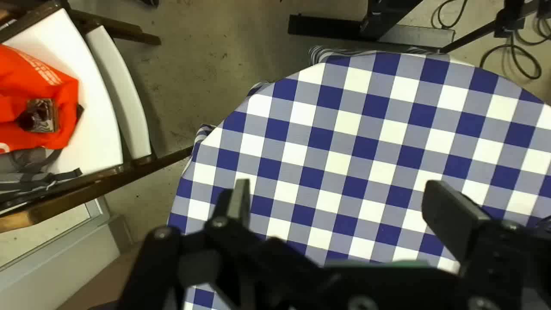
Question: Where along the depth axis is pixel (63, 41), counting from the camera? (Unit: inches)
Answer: It's roughly 39.0 inches from the lens.

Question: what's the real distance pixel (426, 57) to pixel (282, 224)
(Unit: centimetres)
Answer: Around 43.3 centimetres.

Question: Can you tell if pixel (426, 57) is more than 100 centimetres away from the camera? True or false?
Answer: False

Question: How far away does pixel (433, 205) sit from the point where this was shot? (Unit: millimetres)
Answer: Looks like 153 millimetres.

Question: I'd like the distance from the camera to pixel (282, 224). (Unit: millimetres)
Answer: Pixel (282, 224) sits about 671 millimetres away.

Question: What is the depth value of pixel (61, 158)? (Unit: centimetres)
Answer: Its depth is about 104.6 centimetres.

